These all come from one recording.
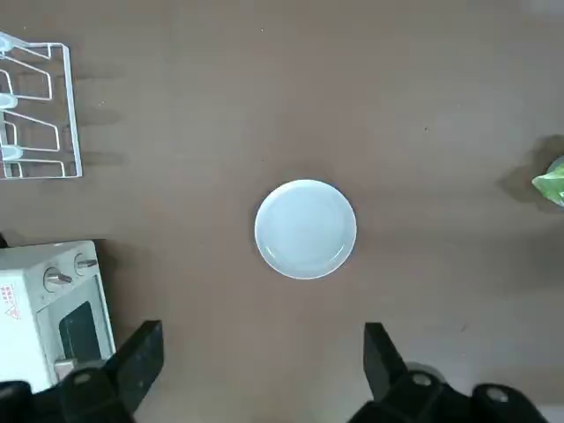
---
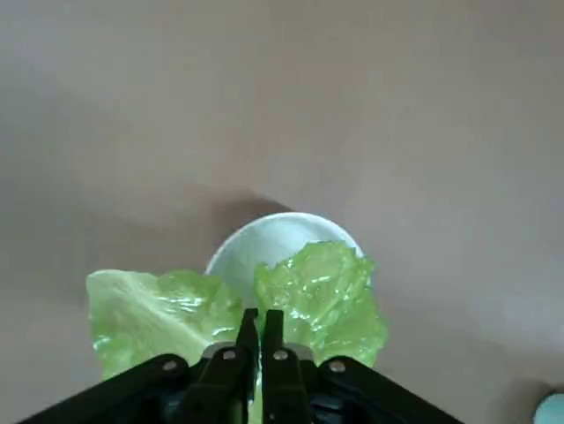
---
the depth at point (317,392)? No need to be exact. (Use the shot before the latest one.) ~0.70 meters
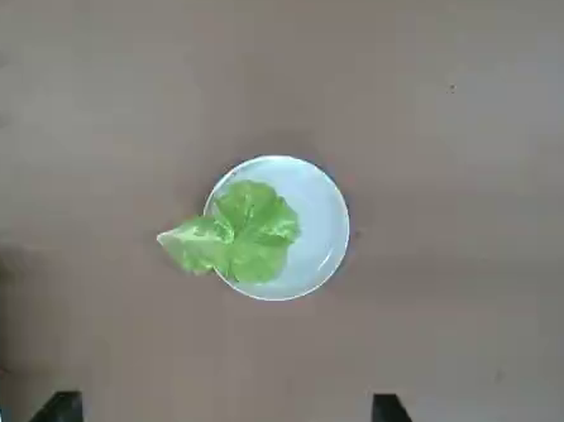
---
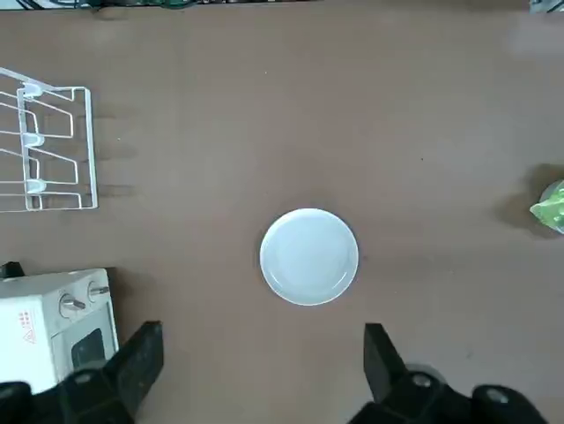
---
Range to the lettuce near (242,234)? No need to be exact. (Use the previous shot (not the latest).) ~0.62 meters
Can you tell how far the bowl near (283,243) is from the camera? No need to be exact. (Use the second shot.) ~0.26 meters
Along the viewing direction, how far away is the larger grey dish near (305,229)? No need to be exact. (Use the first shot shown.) ~0.64 meters
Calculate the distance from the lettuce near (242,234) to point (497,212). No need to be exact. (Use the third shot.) ~0.33 meters
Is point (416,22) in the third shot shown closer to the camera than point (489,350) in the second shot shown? nope
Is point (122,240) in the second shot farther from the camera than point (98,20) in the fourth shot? nope
